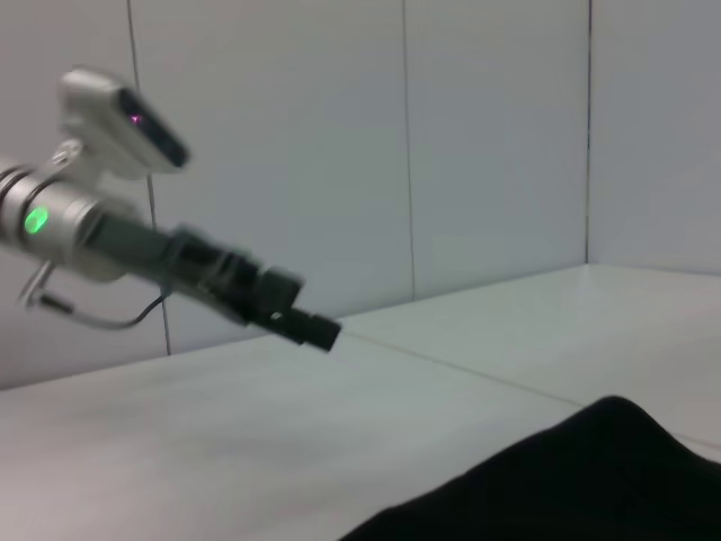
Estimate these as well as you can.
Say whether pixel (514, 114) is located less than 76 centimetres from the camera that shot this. no
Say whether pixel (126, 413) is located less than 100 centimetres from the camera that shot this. yes
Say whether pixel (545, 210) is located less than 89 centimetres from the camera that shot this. no
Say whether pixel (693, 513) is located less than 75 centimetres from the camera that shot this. yes
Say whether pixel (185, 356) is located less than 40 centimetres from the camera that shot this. no
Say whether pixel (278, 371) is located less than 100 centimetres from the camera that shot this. yes
